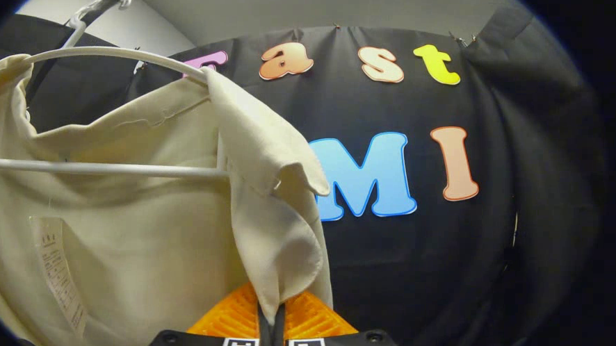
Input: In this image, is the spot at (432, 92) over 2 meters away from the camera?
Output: No
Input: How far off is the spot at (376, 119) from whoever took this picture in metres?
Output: 0.752 meters
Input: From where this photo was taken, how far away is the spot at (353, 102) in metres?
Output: 0.774 meters
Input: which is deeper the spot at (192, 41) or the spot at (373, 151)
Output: The spot at (192, 41)
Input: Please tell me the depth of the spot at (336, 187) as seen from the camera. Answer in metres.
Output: 0.709 meters
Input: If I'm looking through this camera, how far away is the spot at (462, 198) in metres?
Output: 0.668 meters
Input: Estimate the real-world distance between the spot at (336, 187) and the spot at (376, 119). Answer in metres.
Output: 0.312 meters
